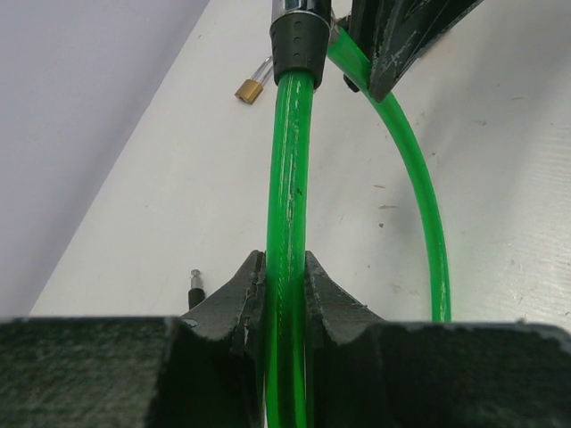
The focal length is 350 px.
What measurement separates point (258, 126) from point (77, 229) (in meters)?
0.373

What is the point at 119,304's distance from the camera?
0.419 metres

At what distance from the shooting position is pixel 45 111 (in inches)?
19.99

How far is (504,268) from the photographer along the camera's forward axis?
22.7cm

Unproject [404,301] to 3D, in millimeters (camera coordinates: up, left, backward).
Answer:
(-61, -86, -252)

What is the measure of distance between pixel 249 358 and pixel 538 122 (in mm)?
284

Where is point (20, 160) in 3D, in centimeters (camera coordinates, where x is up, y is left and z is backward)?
(8.3, 38.4, -49.9)

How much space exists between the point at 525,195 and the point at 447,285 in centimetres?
8.3

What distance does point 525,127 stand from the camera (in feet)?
0.837

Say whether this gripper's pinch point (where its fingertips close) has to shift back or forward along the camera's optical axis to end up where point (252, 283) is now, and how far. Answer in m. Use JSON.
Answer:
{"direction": "back", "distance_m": 0.046}

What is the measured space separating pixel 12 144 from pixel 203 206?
0.315 m

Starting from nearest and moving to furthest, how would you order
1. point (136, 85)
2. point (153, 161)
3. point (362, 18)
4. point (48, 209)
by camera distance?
point (362, 18) < point (153, 161) < point (48, 209) < point (136, 85)

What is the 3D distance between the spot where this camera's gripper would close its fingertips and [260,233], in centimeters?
20.0

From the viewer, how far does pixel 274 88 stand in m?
0.427

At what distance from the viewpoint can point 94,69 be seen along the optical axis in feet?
1.779

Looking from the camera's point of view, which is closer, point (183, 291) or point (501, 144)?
point (501, 144)

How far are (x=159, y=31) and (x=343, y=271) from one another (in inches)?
21.79

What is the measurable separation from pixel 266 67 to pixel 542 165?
32.8cm

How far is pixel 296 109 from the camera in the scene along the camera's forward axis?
11.7cm

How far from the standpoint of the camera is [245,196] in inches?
14.92

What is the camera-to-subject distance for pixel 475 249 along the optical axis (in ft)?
0.793

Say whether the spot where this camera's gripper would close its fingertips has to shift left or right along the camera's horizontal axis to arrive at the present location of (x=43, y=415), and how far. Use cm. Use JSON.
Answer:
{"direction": "left", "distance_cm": 2.0}

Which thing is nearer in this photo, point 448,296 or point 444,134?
point 448,296

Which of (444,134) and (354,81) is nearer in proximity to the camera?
(354,81)

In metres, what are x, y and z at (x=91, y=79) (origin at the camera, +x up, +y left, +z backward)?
(0.216, 0.305, -0.543)

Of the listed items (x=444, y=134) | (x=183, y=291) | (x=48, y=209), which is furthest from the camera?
(x=48, y=209)

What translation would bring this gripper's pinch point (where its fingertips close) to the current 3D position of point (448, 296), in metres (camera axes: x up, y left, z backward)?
(-0.035, -0.108, -0.082)
